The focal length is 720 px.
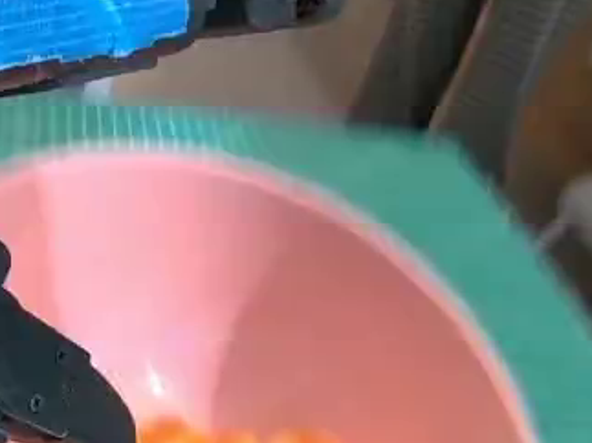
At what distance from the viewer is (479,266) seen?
470mm

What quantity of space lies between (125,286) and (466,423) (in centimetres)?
13.4

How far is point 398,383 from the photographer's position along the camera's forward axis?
0.909 feet

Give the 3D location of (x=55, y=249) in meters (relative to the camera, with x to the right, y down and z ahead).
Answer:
(-0.088, 0.011, 0.255)

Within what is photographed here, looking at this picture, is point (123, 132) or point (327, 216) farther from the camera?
point (123, 132)

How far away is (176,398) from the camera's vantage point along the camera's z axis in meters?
0.296

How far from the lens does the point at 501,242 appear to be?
1.640 feet

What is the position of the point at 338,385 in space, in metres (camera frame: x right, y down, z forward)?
(0.015, 0.063, 0.289)

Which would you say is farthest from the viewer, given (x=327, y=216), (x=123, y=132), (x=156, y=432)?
(x=123, y=132)

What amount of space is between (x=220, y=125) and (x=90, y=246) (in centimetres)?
24.2

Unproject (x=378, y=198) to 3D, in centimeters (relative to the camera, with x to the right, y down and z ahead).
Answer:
(5.3, -1.6, 49.1)

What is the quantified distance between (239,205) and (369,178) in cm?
23.1

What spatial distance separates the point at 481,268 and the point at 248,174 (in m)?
0.232

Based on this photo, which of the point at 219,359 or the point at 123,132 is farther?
the point at 123,132

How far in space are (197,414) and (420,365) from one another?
9.2cm

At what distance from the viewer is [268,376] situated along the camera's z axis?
0.983ft

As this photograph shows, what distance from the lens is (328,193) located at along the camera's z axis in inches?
18.69

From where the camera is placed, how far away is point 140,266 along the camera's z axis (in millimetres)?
285

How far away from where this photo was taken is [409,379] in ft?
0.902

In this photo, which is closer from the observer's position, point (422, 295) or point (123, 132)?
point (422, 295)

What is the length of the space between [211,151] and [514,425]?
0.283m

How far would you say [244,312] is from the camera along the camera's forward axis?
0.303 meters

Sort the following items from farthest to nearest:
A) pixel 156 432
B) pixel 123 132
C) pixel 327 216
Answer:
pixel 123 132
pixel 327 216
pixel 156 432
